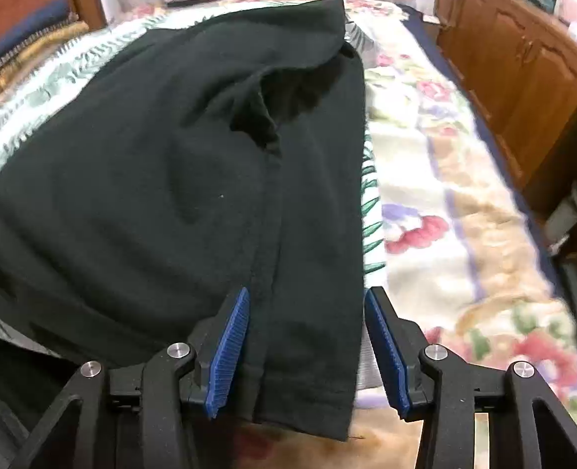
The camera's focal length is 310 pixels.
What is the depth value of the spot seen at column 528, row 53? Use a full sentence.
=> In camera coordinates, the spot seen at column 528, row 53 has a depth of 77.4cm.
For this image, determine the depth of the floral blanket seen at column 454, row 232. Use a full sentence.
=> The floral blanket seen at column 454, row 232 lies at roughly 44.6cm from the camera.
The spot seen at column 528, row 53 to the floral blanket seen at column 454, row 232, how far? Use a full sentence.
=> Between the spot seen at column 528, row 53 and the floral blanket seen at column 454, row 232, the distance is 103.8cm.
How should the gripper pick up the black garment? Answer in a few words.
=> Pinch a fold and lift gently.
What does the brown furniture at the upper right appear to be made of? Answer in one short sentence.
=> It appears to be made of wood.
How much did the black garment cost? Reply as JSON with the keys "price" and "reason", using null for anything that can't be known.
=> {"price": null, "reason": "The photo doesn't show what the garment cost."}
